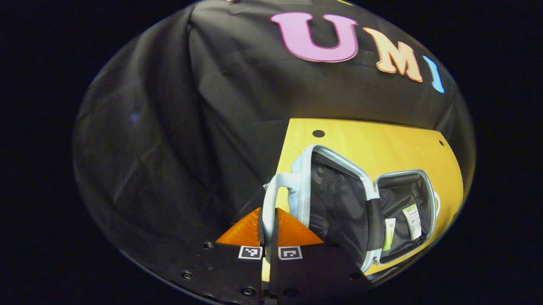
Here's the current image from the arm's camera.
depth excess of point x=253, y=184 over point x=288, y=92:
313 millimeters
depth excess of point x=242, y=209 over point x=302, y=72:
346 millimeters
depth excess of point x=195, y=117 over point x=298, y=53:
106 millimeters
